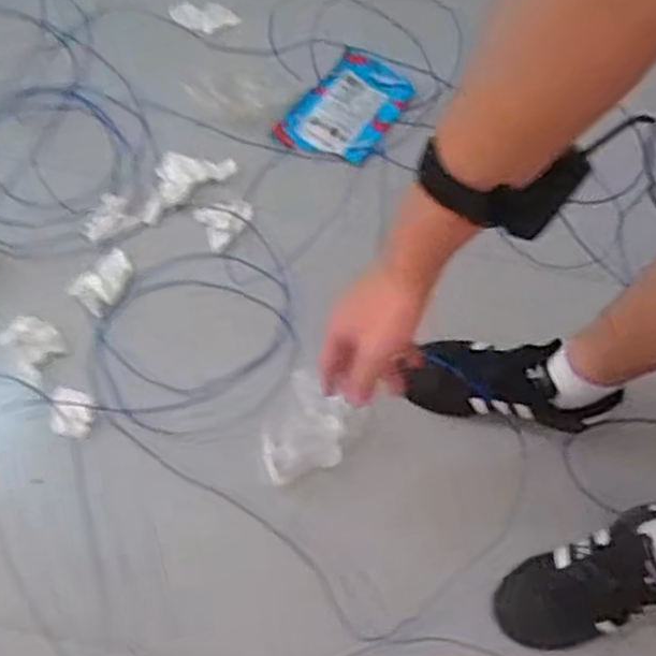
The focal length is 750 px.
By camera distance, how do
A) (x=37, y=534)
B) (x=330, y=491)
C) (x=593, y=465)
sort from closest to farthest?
(x=37, y=534)
(x=330, y=491)
(x=593, y=465)

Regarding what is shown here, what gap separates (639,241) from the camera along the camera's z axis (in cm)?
117.2

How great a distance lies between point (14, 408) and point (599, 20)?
2.683 ft

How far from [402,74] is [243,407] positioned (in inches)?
25.35

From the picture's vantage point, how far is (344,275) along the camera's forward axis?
1054mm

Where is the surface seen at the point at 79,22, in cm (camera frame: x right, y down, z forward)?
(-43.4, -53.6, 120.2)

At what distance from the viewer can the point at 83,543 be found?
3.073ft

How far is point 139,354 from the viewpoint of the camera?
1020mm

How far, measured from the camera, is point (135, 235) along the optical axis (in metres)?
1.069

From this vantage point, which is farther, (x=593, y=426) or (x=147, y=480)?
(x=593, y=426)

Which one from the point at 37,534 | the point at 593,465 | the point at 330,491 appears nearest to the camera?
the point at 37,534

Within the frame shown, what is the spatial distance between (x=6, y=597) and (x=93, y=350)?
12.35 inches

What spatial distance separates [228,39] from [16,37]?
0.362m

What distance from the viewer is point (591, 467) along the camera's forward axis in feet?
3.751

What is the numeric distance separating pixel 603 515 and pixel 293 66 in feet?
2.679

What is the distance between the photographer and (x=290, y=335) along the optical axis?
106.0 cm

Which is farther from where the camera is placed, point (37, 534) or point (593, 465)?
point (593, 465)

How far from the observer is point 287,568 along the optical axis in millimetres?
983

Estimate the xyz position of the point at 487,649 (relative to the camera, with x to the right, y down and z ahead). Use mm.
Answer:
(178, 369, 982)

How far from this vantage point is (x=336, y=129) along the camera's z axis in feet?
3.966

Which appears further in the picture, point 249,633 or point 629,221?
point 629,221

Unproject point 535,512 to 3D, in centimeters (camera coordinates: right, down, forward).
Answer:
(26.6, 23.7, 109.6)

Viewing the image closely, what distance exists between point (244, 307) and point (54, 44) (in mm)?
570
